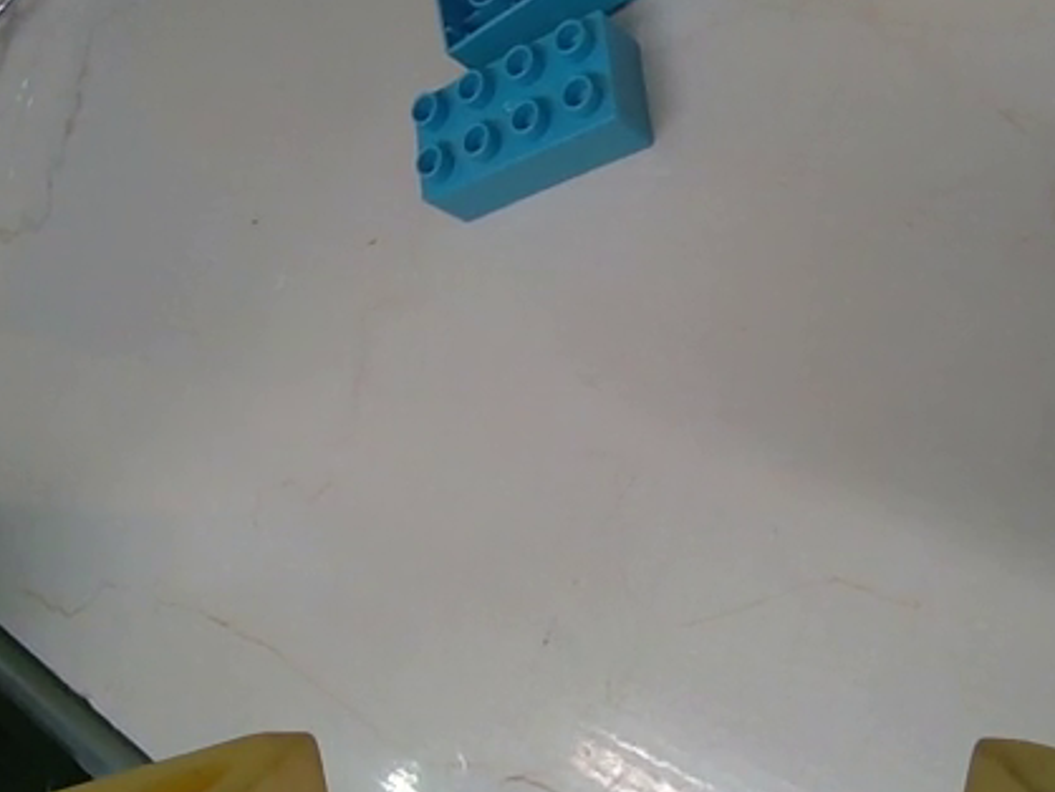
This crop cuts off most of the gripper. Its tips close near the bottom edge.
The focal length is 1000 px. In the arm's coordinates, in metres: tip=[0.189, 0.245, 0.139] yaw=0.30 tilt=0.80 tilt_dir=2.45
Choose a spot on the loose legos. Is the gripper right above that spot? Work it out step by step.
Loose legos: at (536, 119)
Spot straight below the gripper: (949, 694)
Error right in the picture ≈ -0.089 m
Error up in the picture ≈ 0.139 m
Picture right, in the arm's axes = (cos(yaw), sin(yaw)) = (cos(0.30), sin(0.30)) = (0.955, 0.296)
Picture up, in the arm's axes = (-sin(yaw), cos(yaw)) = (-0.296, 0.955)
Move = error right × picture right + error up × picture up = -0.089 × (0.955, 0.296) + 0.139 × (-0.296, 0.955) = (-0.126, 0.106) m
New position = tip + move = (0.189, 0.245) + (-0.126, 0.106) = (0.063, 0.351) m
Distance to move = √((-0.126)² + 0.106²) = 0.165 m
Lined up (within 0.02 m)? 0.165 ≥ 0.02, so no
